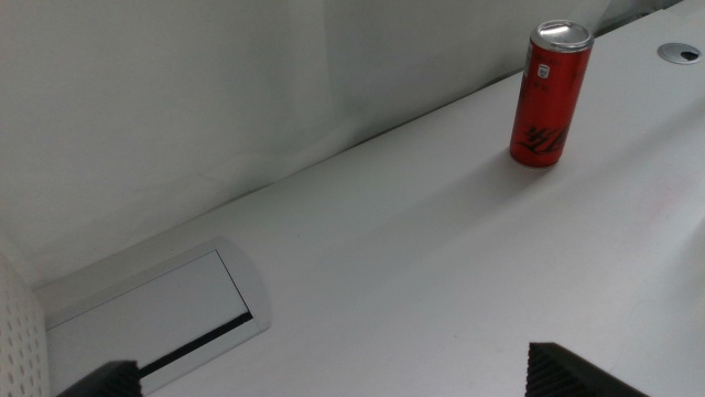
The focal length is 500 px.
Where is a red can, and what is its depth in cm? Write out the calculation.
Position in the image: (562, 42)
Endpoints: (528, 164), (566, 21)
Span in the image = sqrt((566 - 528)^2 + (164 - 21)^2) = 148 px
True span: about 13.9 cm
Depth = focal length * true span / span in the image = 500 * 13.9 / 148 = 47.0 cm
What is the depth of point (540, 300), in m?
0.415
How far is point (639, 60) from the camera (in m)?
0.631
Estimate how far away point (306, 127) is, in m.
0.539
